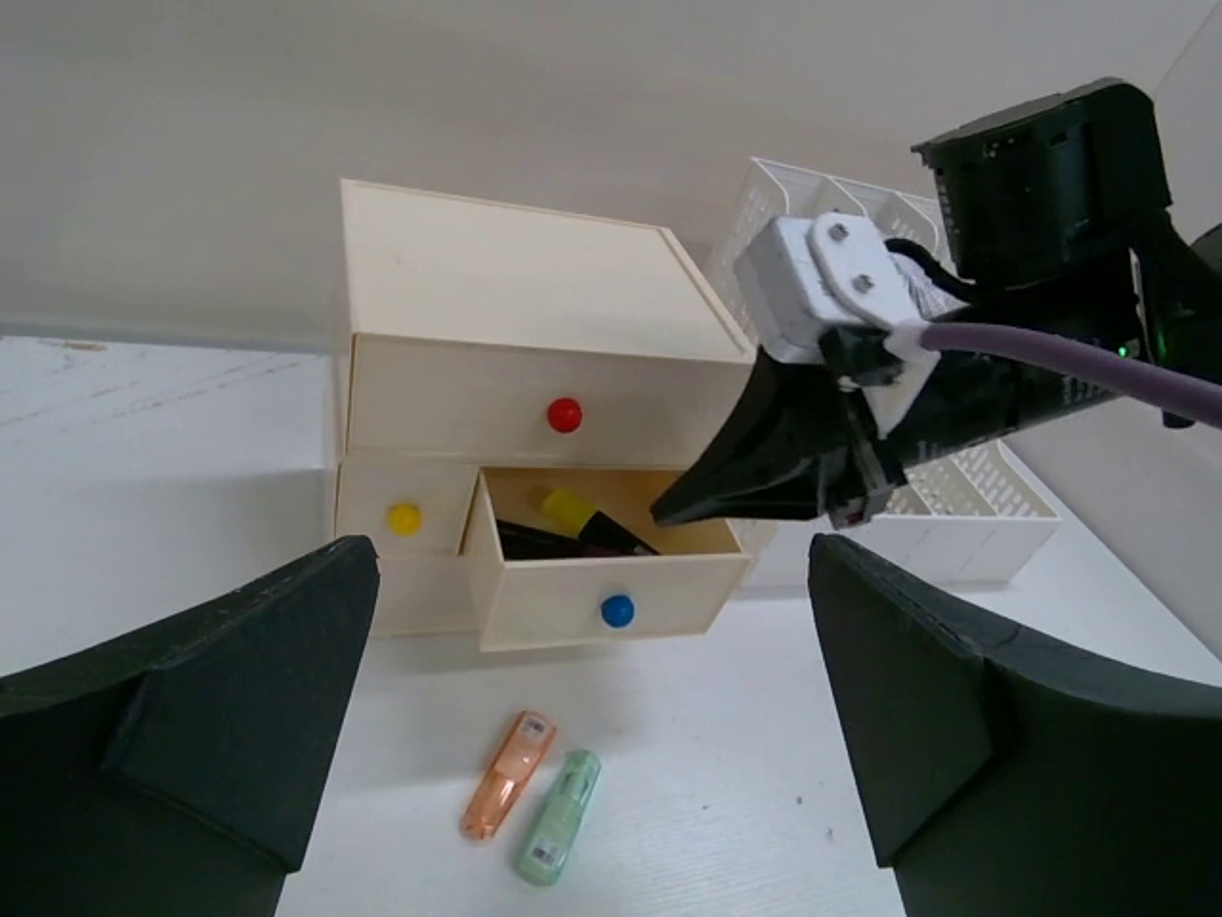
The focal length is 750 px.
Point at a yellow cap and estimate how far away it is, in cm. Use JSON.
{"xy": [566, 507], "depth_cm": 50.0}
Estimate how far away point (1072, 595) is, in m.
0.77
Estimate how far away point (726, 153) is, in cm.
72.5
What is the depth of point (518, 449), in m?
0.42
